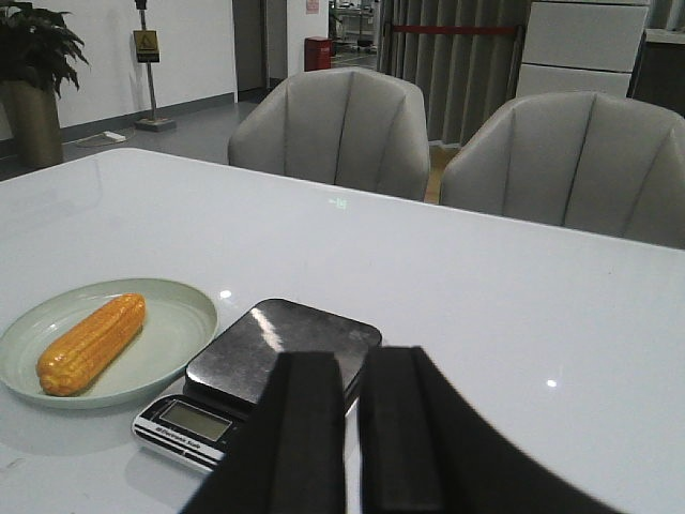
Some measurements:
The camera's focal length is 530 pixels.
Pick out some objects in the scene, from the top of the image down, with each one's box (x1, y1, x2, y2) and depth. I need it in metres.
gray chair: [228, 67, 430, 200]; 1.259 m
gray chair: [440, 92, 685, 248]; 1.066 m
light green plate: [0, 278, 218, 409]; 0.557 m
black digital scale: [132, 299, 382, 471]; 0.406 m

